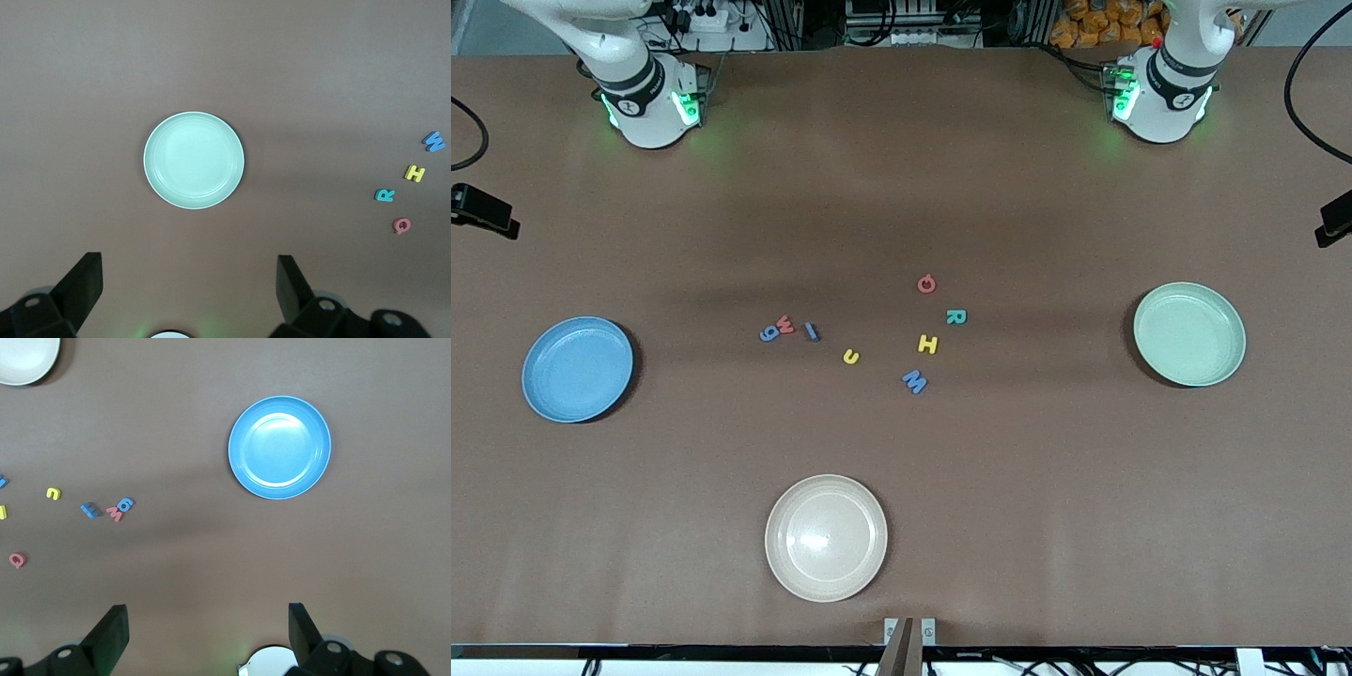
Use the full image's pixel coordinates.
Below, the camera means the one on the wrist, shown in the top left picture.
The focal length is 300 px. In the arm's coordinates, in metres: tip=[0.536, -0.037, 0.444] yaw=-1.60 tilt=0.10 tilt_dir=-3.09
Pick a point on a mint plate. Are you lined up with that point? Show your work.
Mint plate: at (193, 160)
Where the gripper would land: (201, 146)
Error right in the image ~ -0.018 m
Error up in the image ~ -0.028 m
Image right, in the arm's axes = (cos(yaw), sin(yaw)) = (cos(-1.60), sin(-1.60)) = (-0.029, -1.000)
Image up, in the arm's axes = (-sin(yaw), cos(yaw)) = (1.000, -0.029)
Move = error right * image right + error up * image up = -0.018 * (-0.029, -1.000) + (-0.028) * (1.000, -0.029) = (-0.027, 0.019) m
Target = tip + move = (0.536, -0.037) + (-0.027, 0.019) = (0.509, -0.018) m
Length of the move = sqrt((-0.027)**2 + 0.019**2) = 0.033 m
Lined up (within 0.02 m)? 0.033 >= 0.02, so no
